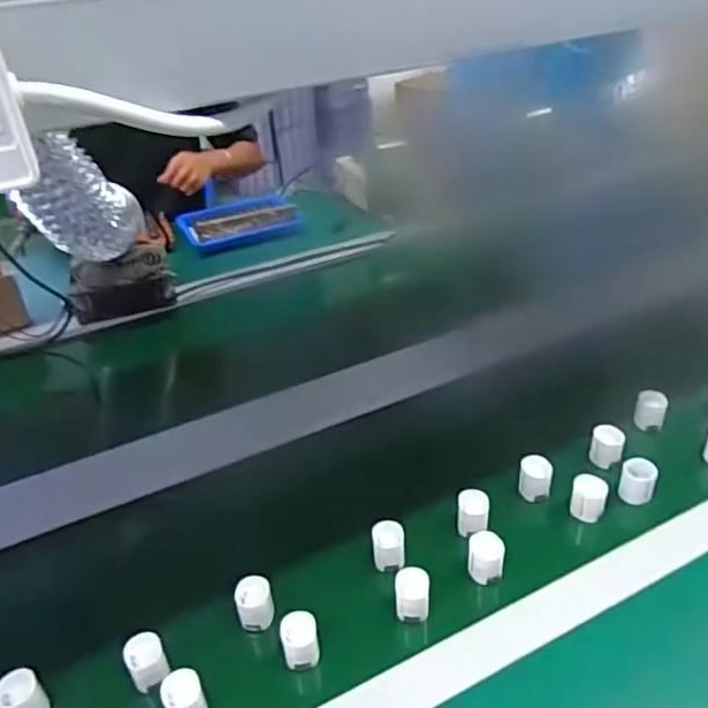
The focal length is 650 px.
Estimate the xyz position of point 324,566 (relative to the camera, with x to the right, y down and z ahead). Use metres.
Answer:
(-0.027, 0.194, 0.592)

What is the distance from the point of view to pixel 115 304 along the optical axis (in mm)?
1002

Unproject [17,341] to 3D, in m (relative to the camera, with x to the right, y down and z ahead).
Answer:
(-0.479, -0.018, 0.926)

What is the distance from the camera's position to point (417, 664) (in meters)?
0.520

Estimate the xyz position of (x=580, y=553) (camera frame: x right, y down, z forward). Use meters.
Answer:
(0.232, 0.204, 0.667)

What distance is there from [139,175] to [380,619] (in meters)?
1.062

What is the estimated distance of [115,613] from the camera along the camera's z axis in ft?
3.212

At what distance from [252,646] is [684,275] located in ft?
4.287

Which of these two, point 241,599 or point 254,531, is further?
point 254,531

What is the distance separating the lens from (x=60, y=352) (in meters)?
0.972

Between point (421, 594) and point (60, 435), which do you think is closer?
point (421, 594)

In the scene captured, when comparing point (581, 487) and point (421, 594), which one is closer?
point (421, 594)

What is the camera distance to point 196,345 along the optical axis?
1175mm

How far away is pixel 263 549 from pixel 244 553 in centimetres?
3.4

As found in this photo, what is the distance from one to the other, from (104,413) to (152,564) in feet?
0.833

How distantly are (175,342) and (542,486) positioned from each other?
709 mm

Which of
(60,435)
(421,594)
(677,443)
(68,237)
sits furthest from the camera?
(60,435)

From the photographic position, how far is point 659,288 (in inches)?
58.52

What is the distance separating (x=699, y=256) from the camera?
146.2cm

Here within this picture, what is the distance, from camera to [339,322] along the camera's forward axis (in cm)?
140.1

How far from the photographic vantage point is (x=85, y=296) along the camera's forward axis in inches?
38.92

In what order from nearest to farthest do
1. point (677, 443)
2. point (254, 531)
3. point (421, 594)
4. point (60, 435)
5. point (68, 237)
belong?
point (421, 594), point (677, 443), point (68, 237), point (60, 435), point (254, 531)

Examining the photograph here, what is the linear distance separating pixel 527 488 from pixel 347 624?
225 mm
